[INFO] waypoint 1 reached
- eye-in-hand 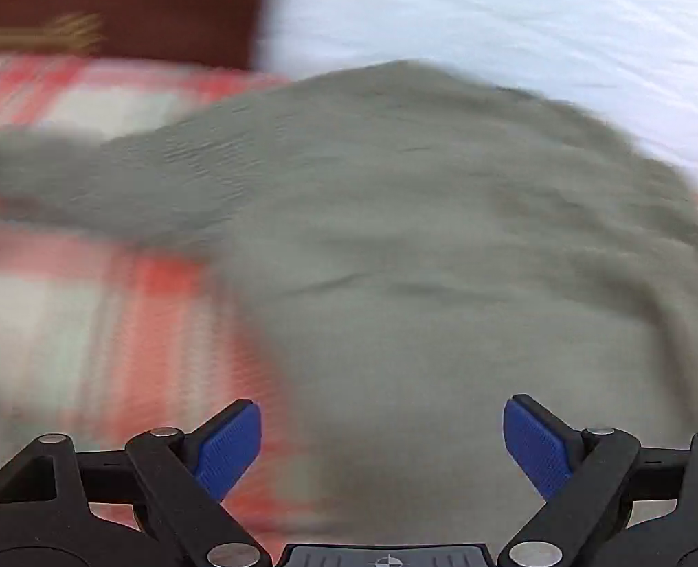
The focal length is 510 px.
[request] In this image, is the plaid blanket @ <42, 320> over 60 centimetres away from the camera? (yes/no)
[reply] No
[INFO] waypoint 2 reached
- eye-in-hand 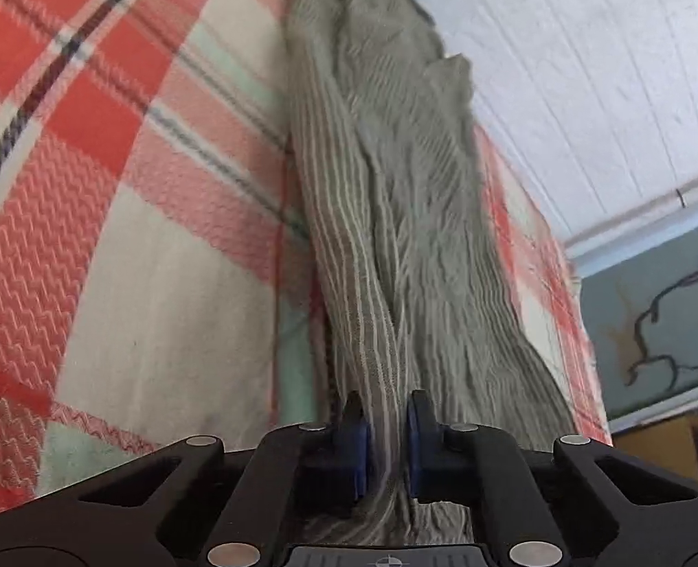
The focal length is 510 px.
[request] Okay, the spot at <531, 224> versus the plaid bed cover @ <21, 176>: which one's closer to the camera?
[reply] The plaid bed cover @ <21, 176>
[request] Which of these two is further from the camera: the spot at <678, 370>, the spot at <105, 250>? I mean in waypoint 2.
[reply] The spot at <678, 370>
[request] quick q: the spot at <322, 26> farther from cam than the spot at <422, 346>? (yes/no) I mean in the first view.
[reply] Yes
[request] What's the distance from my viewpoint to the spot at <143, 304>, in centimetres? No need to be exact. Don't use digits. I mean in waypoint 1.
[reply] Twenty-six centimetres
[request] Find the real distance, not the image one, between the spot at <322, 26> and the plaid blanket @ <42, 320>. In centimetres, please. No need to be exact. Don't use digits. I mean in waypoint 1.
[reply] Thirty-five centimetres
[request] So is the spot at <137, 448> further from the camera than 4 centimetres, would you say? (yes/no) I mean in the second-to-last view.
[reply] Yes
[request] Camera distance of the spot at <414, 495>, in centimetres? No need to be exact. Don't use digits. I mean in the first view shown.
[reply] Twenty-one centimetres
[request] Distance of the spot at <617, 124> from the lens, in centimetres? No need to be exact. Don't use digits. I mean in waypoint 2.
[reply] Seventy centimetres
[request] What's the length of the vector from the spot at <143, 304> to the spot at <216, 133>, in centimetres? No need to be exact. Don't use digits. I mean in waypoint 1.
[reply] Fourteen centimetres
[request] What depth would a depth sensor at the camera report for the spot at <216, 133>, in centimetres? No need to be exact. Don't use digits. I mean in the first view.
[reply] Thirty-four centimetres
